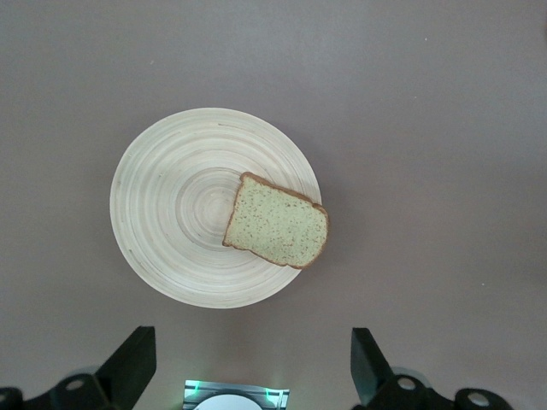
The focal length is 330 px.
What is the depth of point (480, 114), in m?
0.479
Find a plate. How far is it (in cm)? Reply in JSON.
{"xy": [175, 183], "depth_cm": 47.8}
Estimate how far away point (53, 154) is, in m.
0.469
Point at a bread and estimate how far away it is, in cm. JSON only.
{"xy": [276, 222], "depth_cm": 47.0}
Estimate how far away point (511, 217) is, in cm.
53.2
